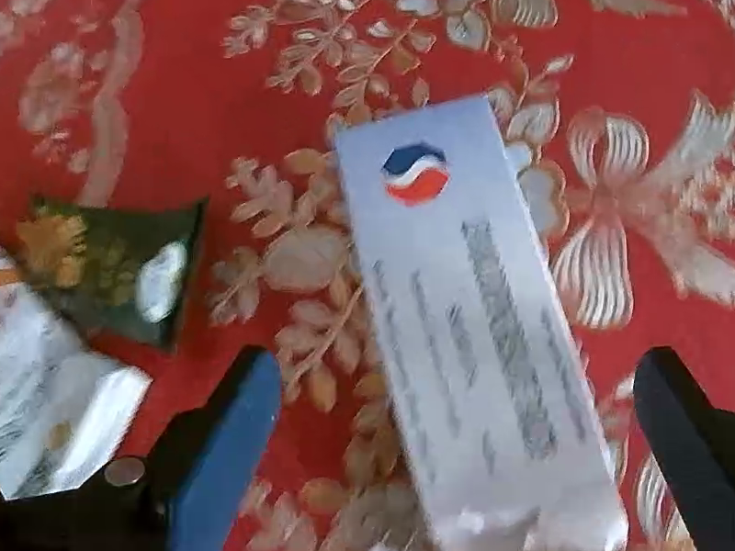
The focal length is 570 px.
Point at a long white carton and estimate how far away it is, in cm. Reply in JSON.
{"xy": [491, 399], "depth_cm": 14.0}
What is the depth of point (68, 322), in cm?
16.1
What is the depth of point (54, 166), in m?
0.196
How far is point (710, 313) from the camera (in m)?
0.145
